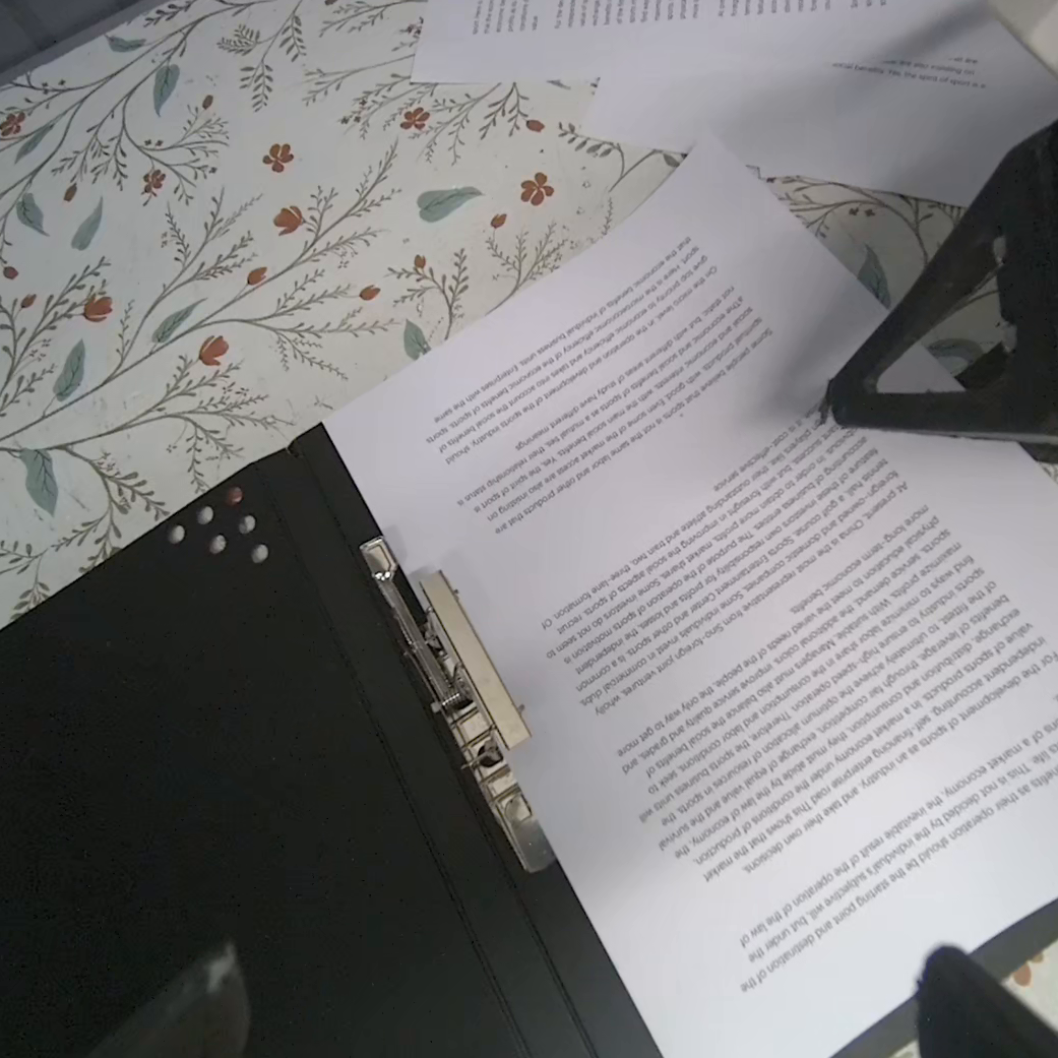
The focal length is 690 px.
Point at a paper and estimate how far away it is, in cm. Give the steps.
Pixel: (873, 701)
Endpoints: (587, 251), (1003, 927)
Apparent span = √((1003 - 587)² + (927 - 251)²) = 794 px
Physical span ≈ 29.7 cm
Distance from the camera = focal length × physical span / apparent span = 690 × 29.7 / 794 = 25.8 cm
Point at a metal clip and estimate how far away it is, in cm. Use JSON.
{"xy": [473, 701], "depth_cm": 26.4}
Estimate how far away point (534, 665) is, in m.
0.267
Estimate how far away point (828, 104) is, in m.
0.320
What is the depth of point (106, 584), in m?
0.301
